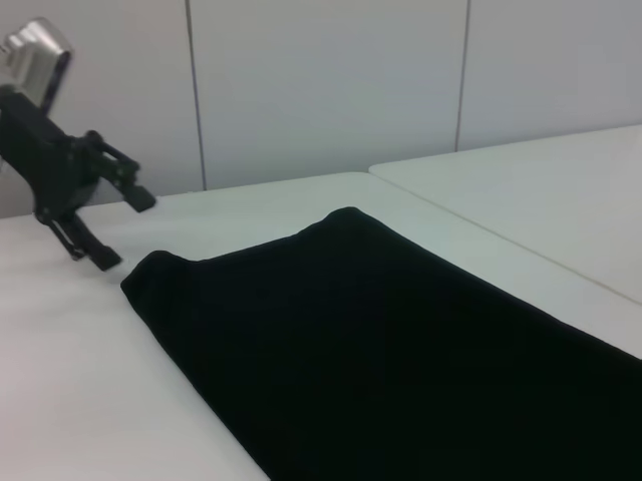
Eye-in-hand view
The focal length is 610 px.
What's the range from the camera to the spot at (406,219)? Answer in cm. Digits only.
66.8
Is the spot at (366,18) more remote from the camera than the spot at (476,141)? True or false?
false
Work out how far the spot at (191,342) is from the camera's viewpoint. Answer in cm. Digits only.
42.4
